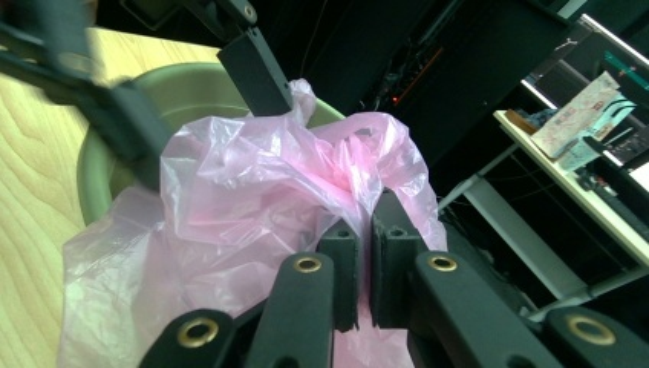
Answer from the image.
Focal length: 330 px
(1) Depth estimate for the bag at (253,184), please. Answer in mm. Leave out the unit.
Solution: 98
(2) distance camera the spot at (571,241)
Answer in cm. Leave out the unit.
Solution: 170.0
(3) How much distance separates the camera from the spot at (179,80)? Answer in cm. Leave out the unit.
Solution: 21.3
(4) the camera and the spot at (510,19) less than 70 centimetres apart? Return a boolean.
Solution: false
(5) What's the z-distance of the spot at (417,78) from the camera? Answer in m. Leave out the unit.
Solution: 1.970
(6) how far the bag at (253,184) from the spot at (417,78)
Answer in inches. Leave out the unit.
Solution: 80.9
